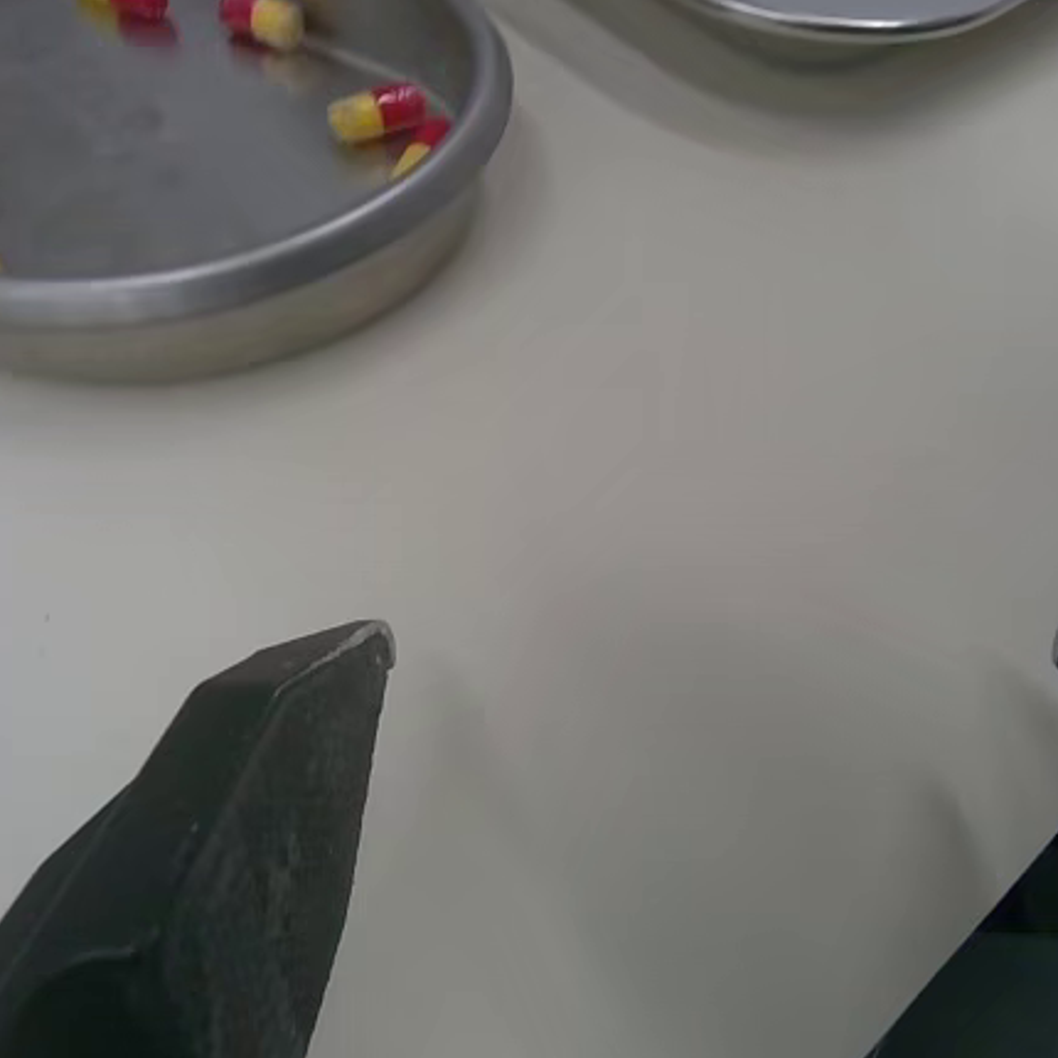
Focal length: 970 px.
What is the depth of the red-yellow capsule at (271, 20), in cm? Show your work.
Actual span ~ 1.8 cm
Endpoints: (219, 5), (304, 31)
Span in pixels = sqrt((304 - 219)**2 + (31 - 5)**2) = 89 px
Distance from the camera = focal length * actual span / span in pixels = 970 * 1.8 / 89 = 19.6 cm
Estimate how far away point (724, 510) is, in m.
0.148
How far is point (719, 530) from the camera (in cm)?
14.6
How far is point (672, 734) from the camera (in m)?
0.128
